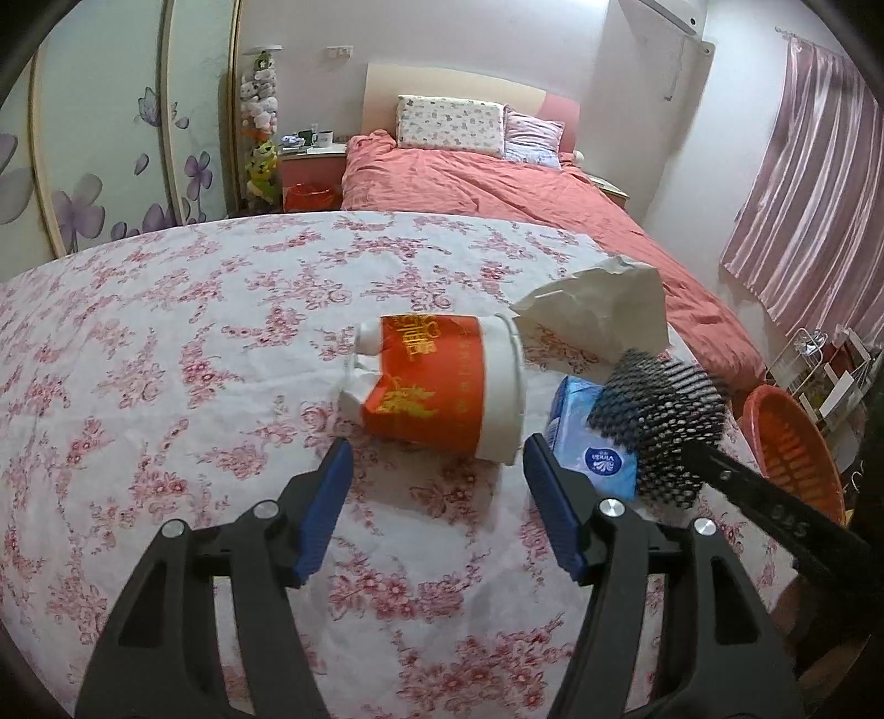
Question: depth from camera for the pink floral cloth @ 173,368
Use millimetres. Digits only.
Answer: 162

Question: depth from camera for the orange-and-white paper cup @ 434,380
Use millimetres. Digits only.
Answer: 146

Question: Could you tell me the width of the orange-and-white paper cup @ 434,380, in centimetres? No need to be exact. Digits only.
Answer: 8

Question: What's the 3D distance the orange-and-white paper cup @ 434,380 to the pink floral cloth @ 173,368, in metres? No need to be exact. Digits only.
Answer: 0.16

